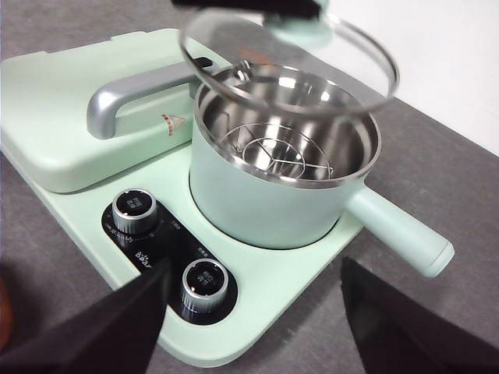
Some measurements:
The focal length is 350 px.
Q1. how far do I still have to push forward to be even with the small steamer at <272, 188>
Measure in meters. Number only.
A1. 0.125

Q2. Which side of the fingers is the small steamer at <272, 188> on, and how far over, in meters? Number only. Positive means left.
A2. -0.011

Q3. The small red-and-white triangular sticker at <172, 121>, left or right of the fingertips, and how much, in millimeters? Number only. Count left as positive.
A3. 80

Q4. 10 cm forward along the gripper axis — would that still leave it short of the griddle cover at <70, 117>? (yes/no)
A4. yes

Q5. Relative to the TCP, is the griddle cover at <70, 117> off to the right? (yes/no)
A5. no

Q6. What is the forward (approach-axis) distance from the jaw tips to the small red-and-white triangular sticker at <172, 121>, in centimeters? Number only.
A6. 23.5

